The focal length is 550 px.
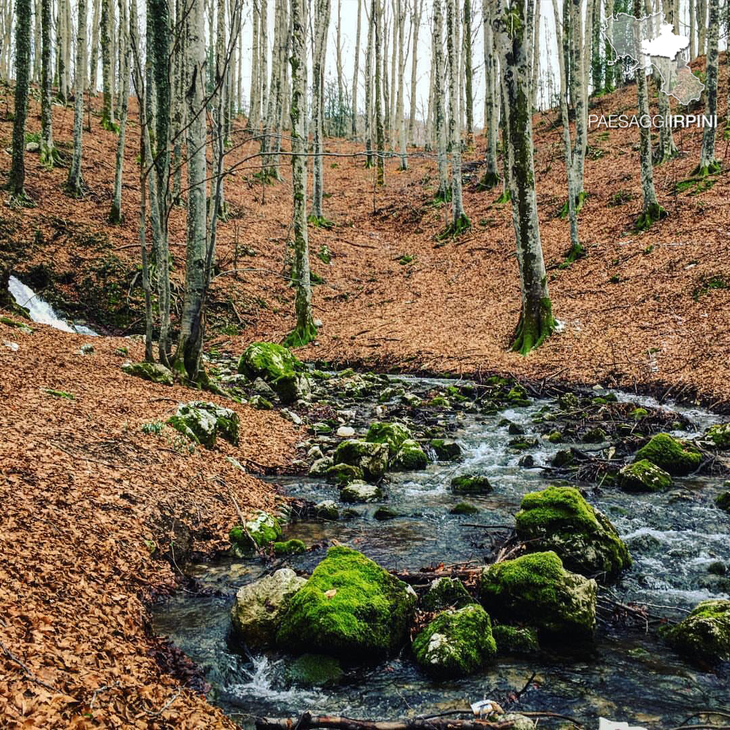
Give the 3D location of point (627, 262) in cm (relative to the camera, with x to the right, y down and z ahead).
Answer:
(687, -268, 1434)

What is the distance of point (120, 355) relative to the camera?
32.3 ft

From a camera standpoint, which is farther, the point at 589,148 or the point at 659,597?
the point at 589,148

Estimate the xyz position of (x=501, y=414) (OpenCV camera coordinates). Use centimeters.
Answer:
(237, 85, 951)

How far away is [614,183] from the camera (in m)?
20.2

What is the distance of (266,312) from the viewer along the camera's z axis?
16.8 m

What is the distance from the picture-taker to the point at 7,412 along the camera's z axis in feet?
17.5

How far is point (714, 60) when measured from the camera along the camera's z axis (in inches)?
648

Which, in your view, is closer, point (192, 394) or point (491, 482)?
point (491, 482)

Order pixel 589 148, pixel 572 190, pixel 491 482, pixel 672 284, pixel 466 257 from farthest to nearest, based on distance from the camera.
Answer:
pixel 589 148, pixel 466 257, pixel 572 190, pixel 672 284, pixel 491 482

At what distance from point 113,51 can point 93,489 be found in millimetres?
24281

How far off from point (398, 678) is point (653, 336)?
9.54 metres

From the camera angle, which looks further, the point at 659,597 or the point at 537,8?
the point at 537,8

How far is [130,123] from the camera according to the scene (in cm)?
2856

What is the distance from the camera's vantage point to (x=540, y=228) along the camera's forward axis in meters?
19.6

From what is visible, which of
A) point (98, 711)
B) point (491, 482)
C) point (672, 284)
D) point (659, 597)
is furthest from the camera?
point (672, 284)

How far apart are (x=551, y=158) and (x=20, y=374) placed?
25627 mm

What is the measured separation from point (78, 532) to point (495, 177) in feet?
82.6

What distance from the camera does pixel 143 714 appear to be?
260cm

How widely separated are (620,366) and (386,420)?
4619 mm

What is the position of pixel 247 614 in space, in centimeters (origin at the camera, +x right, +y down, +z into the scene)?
(-78, 165, 362)

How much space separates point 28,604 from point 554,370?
982cm

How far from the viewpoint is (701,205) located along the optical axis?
15.3 meters
